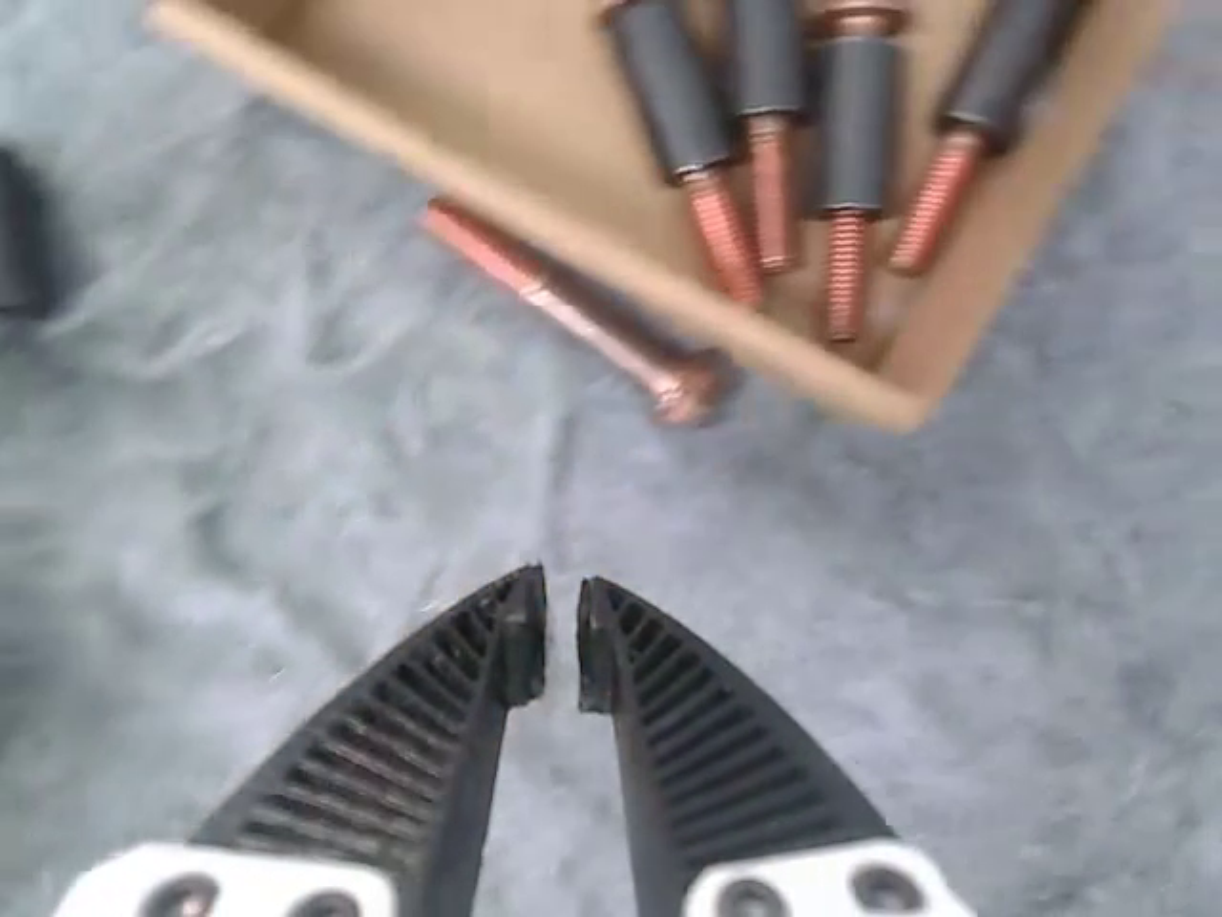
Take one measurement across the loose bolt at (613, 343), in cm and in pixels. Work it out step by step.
True span ≈ 6.5 cm
Edges: (472, 263), (719, 404)
Span in pixels = √((719 − 472)² + (404 − 263)²) = 284 px
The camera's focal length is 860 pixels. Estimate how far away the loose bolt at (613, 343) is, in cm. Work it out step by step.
Depth = focal length × true span ÷ span in pixels = 860 × 6.5 ÷ 284 = 19.7 cm
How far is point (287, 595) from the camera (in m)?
0.203
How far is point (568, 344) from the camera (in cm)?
20.0
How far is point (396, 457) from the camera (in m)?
0.201
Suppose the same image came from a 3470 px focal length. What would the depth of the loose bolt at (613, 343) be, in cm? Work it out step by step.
Depth = focal length × true span ÷ span in pixels = 3470 × 6.5 ÷ 284 = 79.4 cm
